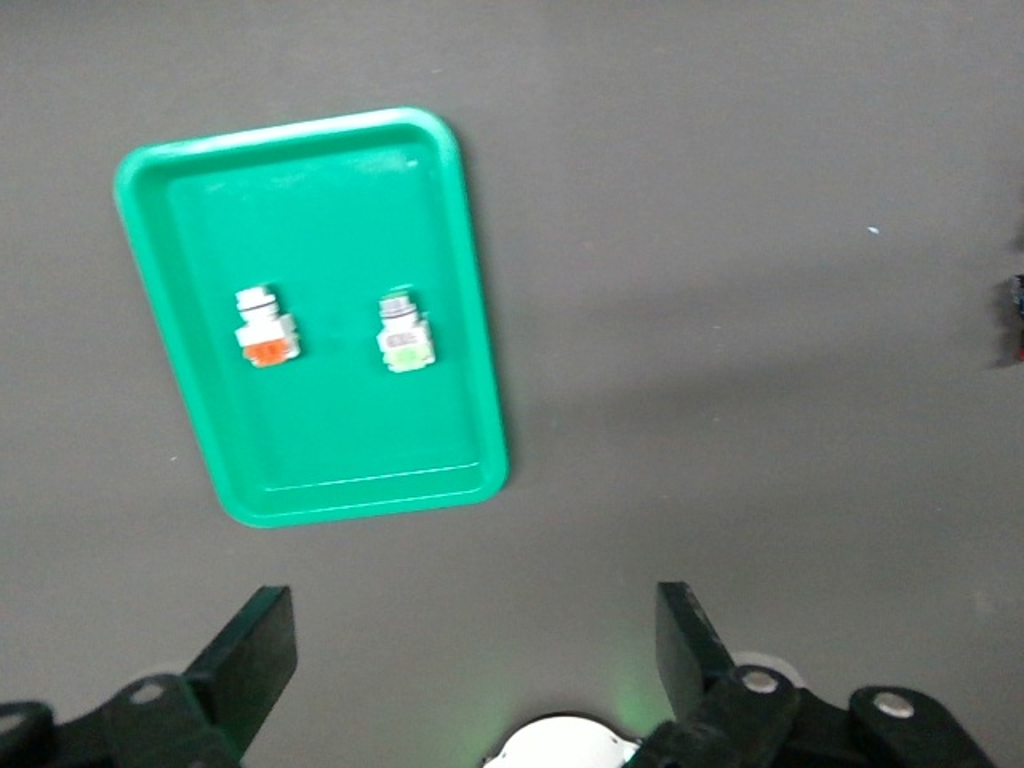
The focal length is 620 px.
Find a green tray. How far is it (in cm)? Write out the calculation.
Pixel: (336, 212)
Opposite edges: (280, 127), (341, 517)
Span in the image = √((341 − 280)² + (517 − 127)²) = 395 px
Actual span ≈ 33.1 cm
Distance from the camera = focal length × actual span ÷ span in the image = 620 × 33.1 ÷ 395 = 52.0 cm
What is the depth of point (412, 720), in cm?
69.1
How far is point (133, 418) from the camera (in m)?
0.564
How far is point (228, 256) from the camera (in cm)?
51.2
